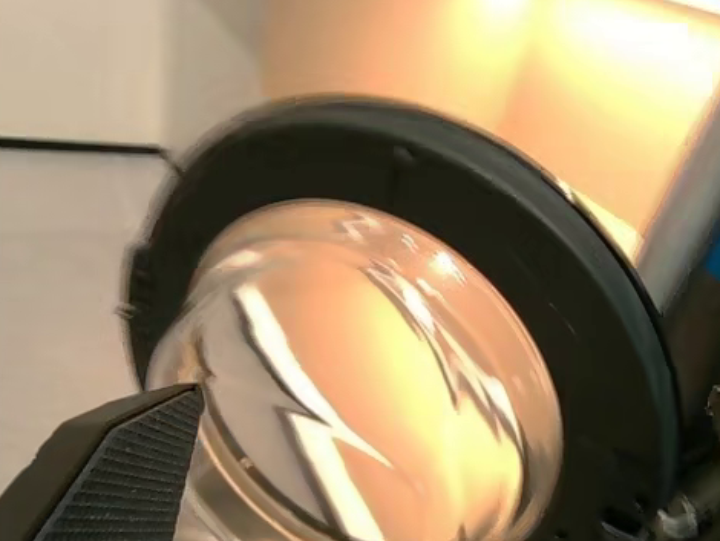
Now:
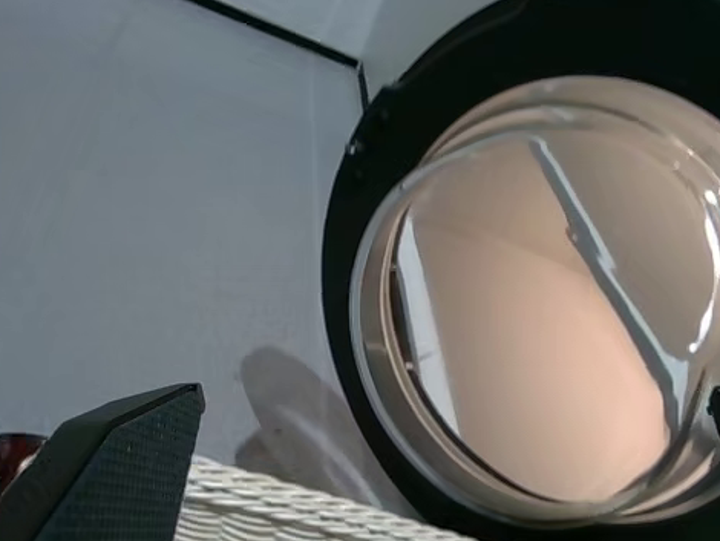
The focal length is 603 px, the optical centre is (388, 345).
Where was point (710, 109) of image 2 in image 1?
[387, 211]
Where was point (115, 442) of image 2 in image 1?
on the gripper
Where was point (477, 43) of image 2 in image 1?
[189, 193]
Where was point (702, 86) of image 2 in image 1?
[373, 195]
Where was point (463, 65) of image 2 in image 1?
[186, 213]
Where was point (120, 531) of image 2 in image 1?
on the gripper
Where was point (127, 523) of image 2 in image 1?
on the gripper
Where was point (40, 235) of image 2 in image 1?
out of view
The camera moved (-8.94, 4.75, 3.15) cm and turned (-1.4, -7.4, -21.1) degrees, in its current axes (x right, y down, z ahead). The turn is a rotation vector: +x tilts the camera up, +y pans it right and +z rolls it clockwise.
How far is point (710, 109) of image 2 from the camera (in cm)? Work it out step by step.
In image 1: (387, 211)
Lens distortion: small
Corrected for the turn = (387, 211) rotated by (1.4, 7.4, 21.1) degrees = (516, 217)
Disparity in x = 516 - 710 = -194 px
Pixels from centre = 516 - 388 = 128 px
Depth = (focal length * move right - pixels from centre * move ahead) / disparity = (603 * (-8.94) - 128 * 3.15) / (-194) = (-5390.82 - 403.2) / (-194) = -5794.02 / (-194) = 29.9 cm
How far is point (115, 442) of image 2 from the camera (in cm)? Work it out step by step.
In image 1: it moves with the camera, so can't triangulate
Estimated depth: about 8.2 cm
